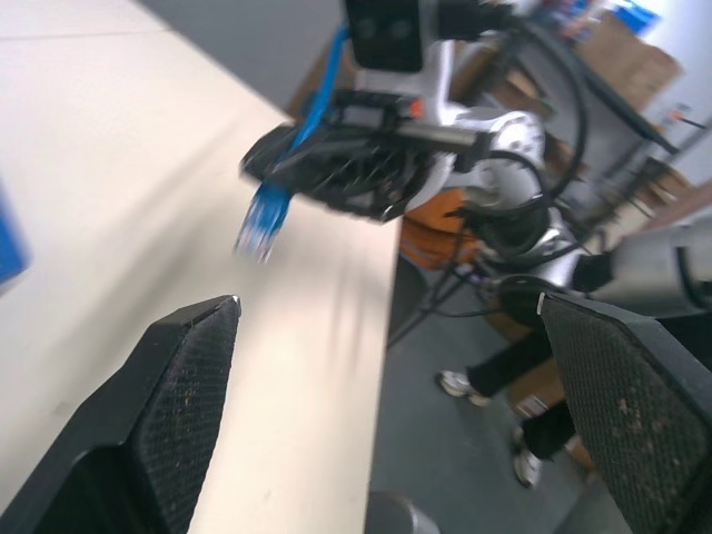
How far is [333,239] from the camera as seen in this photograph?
46.4 centimetres

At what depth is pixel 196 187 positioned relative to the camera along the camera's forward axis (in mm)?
381

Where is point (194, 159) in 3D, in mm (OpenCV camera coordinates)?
(-152, -102, 409)

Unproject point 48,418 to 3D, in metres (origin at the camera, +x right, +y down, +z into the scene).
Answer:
(-0.137, 0.067, 0.193)

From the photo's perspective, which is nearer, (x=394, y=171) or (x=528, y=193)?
(x=394, y=171)

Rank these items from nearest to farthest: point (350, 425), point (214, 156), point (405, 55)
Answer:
point (405, 55)
point (350, 425)
point (214, 156)

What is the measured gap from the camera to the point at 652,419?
6.5cm

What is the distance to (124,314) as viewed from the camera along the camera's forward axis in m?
0.252

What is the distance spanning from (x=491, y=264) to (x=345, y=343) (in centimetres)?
14.3

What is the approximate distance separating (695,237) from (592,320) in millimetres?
306

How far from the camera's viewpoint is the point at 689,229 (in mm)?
320

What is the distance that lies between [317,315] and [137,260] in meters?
0.142

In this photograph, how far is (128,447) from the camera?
56mm

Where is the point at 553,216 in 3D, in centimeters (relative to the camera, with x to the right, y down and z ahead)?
(16.0, -4.3, 35.4)

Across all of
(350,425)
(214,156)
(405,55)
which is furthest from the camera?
(214,156)

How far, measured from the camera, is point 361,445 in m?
0.296

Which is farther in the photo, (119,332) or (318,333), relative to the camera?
(318,333)

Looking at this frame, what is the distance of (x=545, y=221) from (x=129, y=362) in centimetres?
33.7

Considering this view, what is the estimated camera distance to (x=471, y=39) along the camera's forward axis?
198 millimetres

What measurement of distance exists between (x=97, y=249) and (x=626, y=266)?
0.381 m

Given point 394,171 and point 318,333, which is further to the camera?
point 318,333

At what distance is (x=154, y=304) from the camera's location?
27.1cm

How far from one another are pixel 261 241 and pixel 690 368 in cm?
16.6
